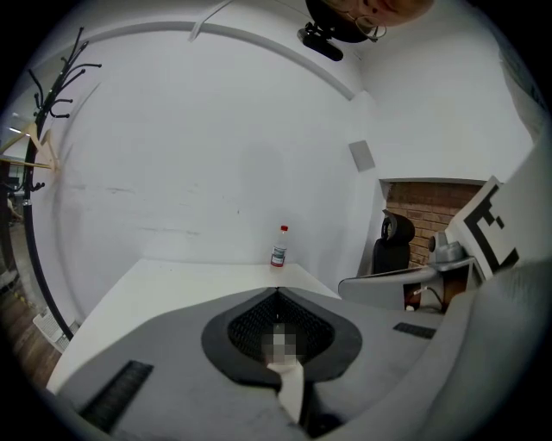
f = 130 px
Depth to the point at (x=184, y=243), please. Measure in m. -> 0.510
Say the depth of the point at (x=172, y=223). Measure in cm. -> 48.2
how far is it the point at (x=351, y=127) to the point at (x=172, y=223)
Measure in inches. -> 52.1
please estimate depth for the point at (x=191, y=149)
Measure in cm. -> 47.4
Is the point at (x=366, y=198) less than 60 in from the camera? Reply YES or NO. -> YES.
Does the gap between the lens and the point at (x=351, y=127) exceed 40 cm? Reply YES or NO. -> YES.
